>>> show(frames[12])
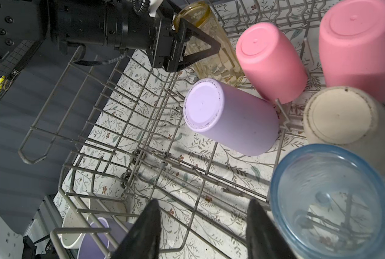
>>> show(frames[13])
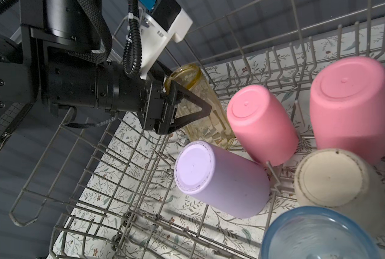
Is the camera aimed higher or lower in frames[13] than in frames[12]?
Higher
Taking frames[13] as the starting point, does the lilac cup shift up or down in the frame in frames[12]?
Up
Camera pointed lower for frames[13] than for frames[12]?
No
